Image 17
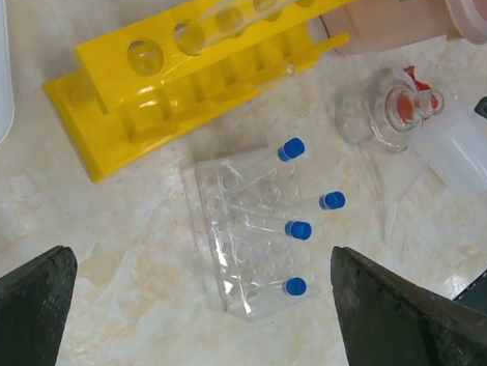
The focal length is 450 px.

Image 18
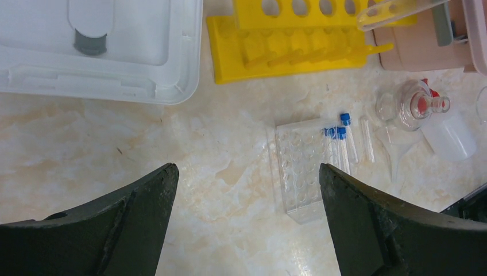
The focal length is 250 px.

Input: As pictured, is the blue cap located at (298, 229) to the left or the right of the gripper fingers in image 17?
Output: right
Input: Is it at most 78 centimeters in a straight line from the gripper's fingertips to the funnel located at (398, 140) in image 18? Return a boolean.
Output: true
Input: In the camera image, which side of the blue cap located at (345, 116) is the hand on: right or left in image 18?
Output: left
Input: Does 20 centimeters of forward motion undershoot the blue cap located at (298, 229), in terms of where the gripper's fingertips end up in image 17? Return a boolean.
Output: false
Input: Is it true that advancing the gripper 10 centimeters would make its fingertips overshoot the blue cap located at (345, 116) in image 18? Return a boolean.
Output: false
